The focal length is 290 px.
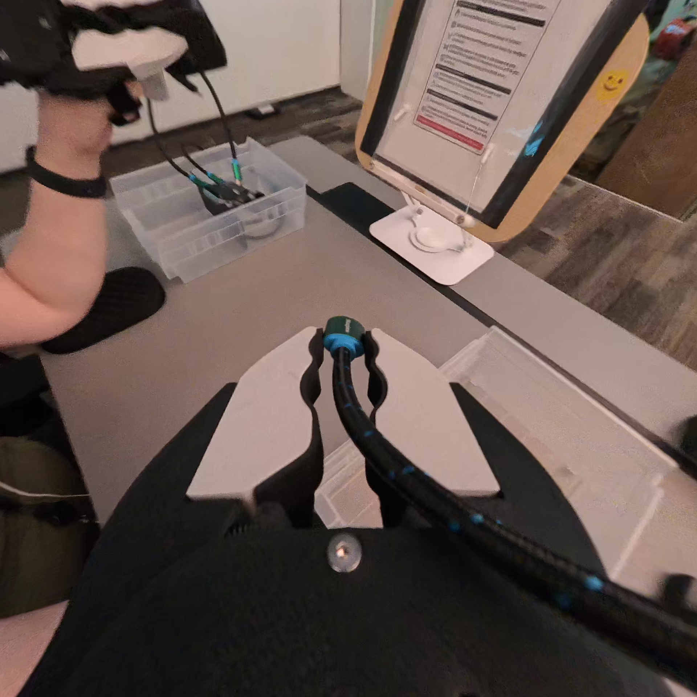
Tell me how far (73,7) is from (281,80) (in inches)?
129.99

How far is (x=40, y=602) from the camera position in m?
0.306

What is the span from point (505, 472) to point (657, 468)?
36.0cm

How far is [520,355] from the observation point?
353 millimetres

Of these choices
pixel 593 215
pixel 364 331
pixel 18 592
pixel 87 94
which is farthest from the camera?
pixel 593 215

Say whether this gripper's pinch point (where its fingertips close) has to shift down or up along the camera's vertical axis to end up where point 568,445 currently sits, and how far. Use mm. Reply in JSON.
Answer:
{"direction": "down", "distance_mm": 127}

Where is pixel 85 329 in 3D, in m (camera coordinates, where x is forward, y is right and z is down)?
(0.447, -0.402, -0.029)

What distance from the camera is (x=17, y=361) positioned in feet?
1.792

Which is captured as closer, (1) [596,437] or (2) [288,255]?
(1) [596,437]

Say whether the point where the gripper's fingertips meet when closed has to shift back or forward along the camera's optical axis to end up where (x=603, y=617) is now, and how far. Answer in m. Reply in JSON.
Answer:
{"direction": "back", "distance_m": 0.106}

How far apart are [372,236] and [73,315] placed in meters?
0.527

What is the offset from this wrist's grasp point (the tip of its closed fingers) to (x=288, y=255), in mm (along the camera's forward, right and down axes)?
(435, -118, -178)

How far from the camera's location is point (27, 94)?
1.799m

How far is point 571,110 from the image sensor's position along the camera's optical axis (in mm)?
320

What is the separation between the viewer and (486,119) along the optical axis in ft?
1.235

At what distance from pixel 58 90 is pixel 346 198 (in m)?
0.520

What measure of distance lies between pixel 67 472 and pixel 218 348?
271 millimetres

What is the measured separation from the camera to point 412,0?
0.393 metres

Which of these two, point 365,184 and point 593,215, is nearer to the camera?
point 365,184

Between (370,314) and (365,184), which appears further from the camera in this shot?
(365,184)

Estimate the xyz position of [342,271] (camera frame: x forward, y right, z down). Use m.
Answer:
(0.557, -0.011, -0.147)

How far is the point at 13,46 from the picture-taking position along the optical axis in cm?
23.8

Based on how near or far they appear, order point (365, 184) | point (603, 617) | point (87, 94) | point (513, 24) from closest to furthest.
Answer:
point (603, 617) < point (87, 94) < point (513, 24) < point (365, 184)

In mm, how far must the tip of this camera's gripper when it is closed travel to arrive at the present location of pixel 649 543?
451

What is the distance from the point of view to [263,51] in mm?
2466

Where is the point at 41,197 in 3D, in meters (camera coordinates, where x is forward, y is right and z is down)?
(0.340, -0.356, -0.175)

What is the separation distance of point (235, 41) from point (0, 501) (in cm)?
331.2
